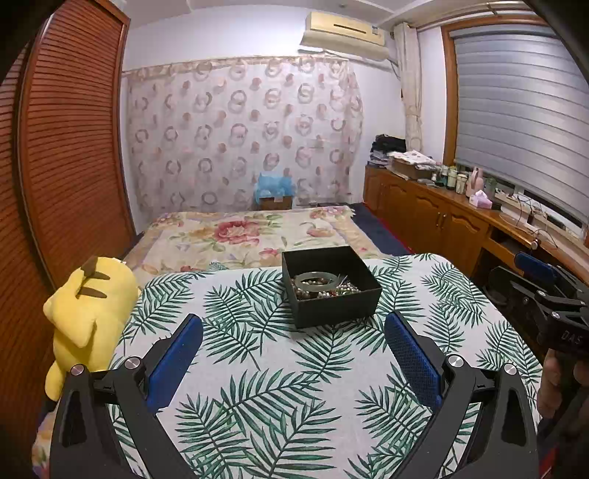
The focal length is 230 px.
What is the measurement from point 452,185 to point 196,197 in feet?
7.55

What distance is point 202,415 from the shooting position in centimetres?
18.8

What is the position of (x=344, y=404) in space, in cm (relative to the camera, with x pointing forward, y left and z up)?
(20.9, -5.7, -17.3)

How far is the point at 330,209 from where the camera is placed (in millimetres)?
1544

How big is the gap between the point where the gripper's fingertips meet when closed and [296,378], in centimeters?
16.3

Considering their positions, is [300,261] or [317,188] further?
[317,188]

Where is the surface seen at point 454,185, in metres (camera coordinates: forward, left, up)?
(1.447, -1.302, 0.533)

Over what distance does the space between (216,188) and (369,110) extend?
1.75m

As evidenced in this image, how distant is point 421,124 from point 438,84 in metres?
0.49

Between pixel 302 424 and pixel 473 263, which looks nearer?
pixel 302 424

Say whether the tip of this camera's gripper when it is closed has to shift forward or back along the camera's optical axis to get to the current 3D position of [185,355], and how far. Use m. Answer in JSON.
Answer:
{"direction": "back", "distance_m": 0.045}

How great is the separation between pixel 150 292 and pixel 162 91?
2074 mm

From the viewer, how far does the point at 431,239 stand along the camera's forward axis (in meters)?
1.44

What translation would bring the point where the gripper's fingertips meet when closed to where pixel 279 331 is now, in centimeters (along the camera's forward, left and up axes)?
(17.8, 2.1, -7.9)

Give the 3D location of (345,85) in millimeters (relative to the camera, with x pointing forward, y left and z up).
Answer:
(1755, -503, 1627)

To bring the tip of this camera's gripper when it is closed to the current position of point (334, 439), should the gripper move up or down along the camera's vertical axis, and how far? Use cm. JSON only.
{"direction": "down", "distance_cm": 16.0}

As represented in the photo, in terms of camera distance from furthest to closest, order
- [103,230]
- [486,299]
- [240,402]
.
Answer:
[103,230]
[486,299]
[240,402]

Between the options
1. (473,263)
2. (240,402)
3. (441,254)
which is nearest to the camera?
(240,402)

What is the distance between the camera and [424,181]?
152.9 cm

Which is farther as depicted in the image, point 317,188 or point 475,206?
point 317,188

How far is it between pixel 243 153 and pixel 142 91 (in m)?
1.25

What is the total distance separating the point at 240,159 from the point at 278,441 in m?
2.12

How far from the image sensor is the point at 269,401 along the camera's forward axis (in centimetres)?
21.3

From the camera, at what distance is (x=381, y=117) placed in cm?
198.0

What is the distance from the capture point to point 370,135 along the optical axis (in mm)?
2064

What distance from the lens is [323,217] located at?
55.91 inches

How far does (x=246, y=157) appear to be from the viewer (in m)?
1.96
